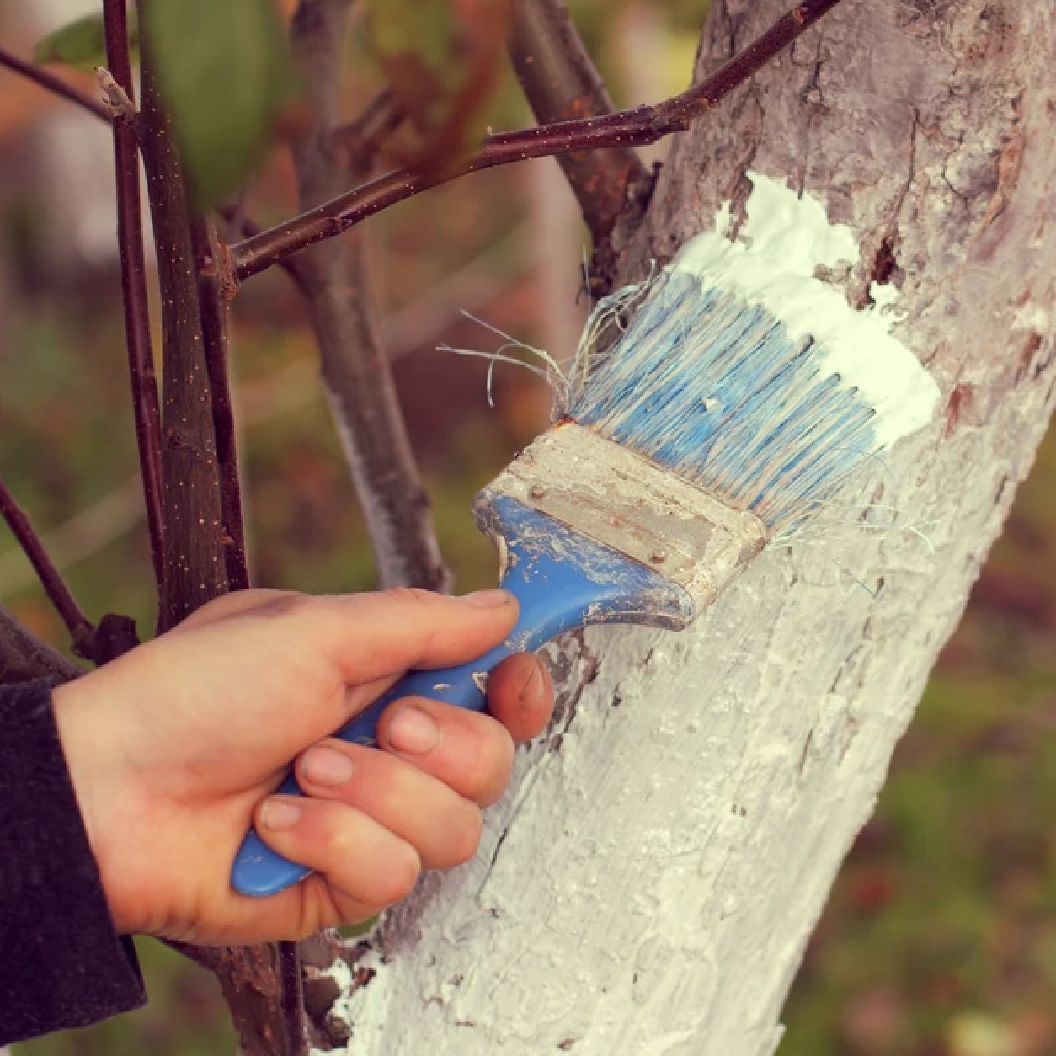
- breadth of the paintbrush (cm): 7.1
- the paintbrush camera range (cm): 62.7
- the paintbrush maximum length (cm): 22.8
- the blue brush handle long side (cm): 12.6
